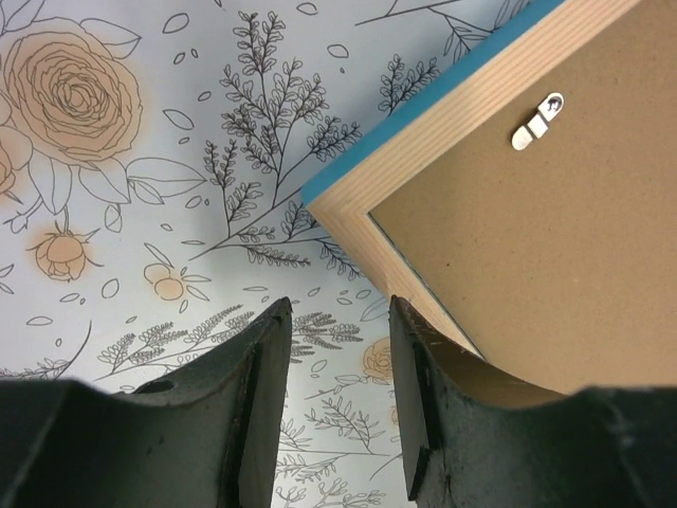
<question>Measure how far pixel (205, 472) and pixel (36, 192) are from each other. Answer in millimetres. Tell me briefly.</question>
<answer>Close to 124 millimeters.</answer>
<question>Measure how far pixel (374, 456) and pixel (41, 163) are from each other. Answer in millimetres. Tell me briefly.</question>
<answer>Close to 206 millimeters.</answer>
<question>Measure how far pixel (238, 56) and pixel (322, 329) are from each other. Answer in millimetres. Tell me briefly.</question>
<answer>Close to 112 millimeters.</answer>
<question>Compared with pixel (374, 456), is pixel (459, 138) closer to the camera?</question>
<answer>yes</answer>
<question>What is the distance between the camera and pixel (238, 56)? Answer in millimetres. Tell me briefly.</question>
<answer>Roughly 130 millimeters from the viewpoint.</answer>
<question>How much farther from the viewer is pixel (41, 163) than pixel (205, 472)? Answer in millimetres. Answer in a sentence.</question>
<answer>Depth difference is 72 millimeters.</answer>
